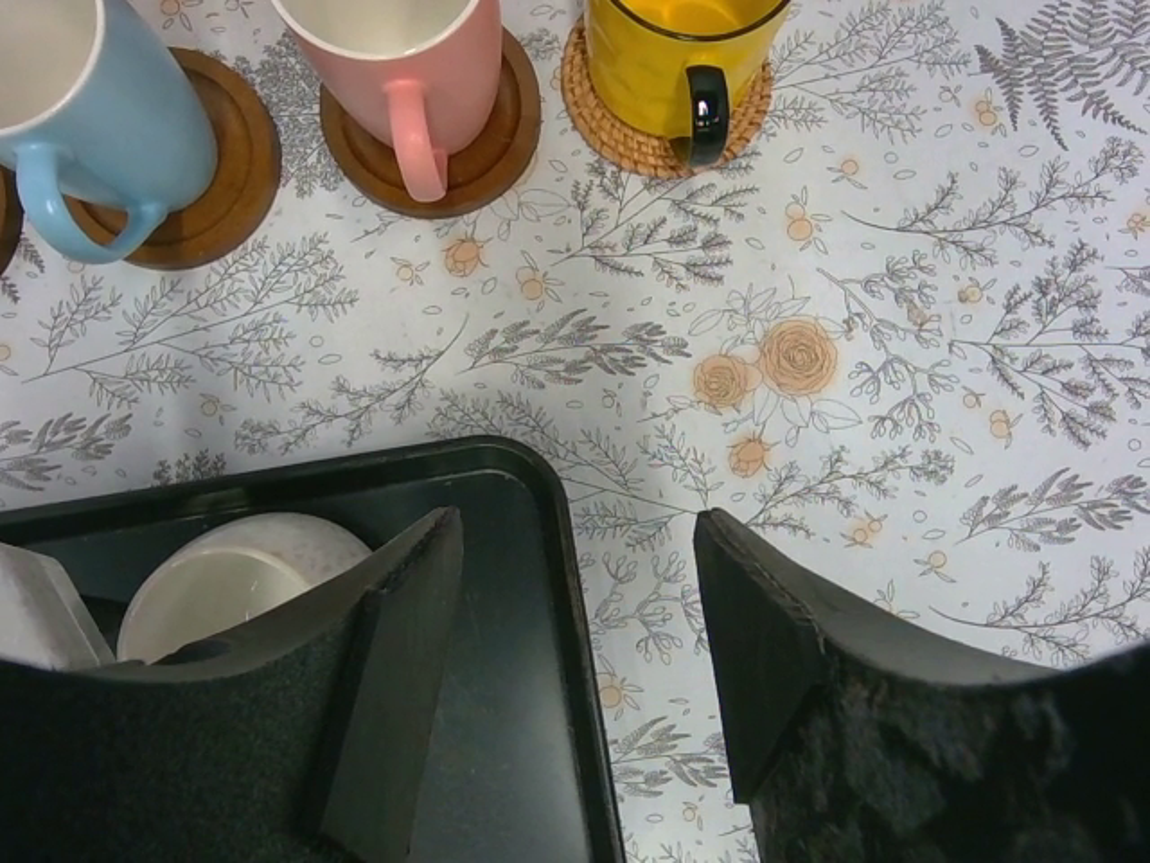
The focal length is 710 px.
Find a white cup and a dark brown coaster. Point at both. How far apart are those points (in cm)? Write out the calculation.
White cup: pixel (257, 561), depth ≈ 25.6 cm
Dark brown coaster: pixel (486, 169), depth ≈ 34.5 cm
Offset across the image ≈ 19.1 cm
Depth offset = 34.5 − 25.6 = 8.9 cm
Total distance = √(offset across the image² + depth offset²) = √(19.1² + 8.9²) = 21.1 cm
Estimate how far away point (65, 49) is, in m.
0.288
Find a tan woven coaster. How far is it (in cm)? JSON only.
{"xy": [636, 151], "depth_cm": 35.0}
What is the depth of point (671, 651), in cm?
33.9
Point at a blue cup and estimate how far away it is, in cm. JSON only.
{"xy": [105, 124], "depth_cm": 25.8}
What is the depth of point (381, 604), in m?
0.094
